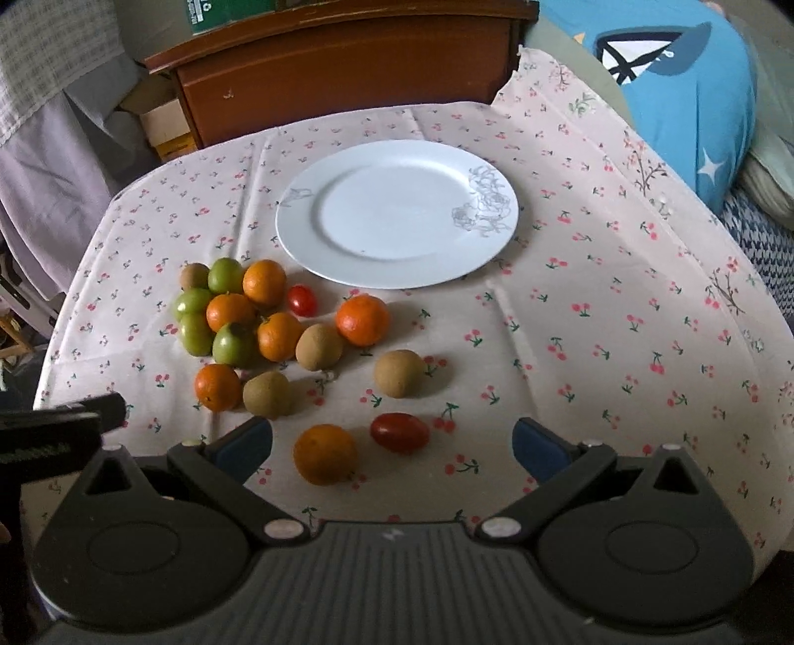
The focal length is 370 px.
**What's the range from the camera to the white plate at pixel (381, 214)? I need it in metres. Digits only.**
0.299

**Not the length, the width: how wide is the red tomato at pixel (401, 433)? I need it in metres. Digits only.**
0.021

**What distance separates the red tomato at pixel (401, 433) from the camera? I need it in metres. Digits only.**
0.183

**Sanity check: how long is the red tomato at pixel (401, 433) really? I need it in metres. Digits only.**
0.031

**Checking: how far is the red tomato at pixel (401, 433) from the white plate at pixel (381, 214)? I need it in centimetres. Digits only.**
19.1

